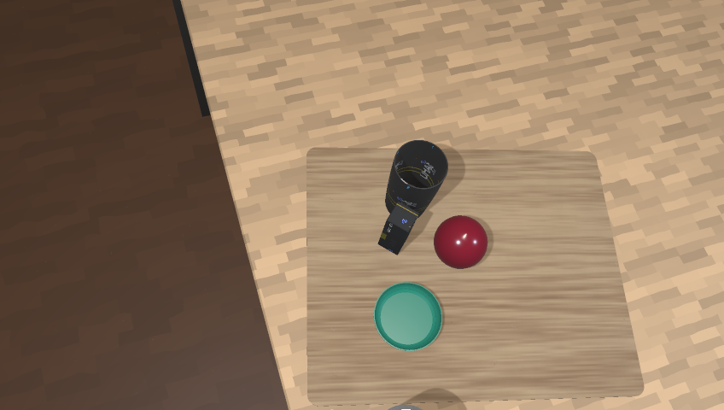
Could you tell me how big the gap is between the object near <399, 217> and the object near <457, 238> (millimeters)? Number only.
25
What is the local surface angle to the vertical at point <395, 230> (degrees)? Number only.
1
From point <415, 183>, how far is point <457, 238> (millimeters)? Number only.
99
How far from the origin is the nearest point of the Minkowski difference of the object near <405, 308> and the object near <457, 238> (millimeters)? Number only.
33
